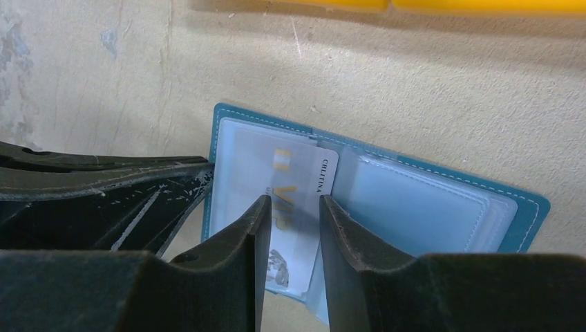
(1) How far from the spot at pixel <208, 90> is the spot at pixel <469, 165> in mm?
Solution: 137
(2) Quick one: the spot at pixel <155, 50> nearer the lens than the spot at pixel <471, 209>? Write 1 for yes and 0 for no.
Solution: 0
(3) Has the spot at pixel <469, 165> got more than 200mm of space between it and the camera? Write 1 for yes and 0 for no.
Solution: 0
(4) Estimate the distance between the camera and the spot at pixel <210, 200>. (Unit: mm)
Solution: 185
(5) Roughly how far is the spot at pixel <92, 236> from the spot at pixel <210, 200> in the actual scene in mm?
Solution: 66
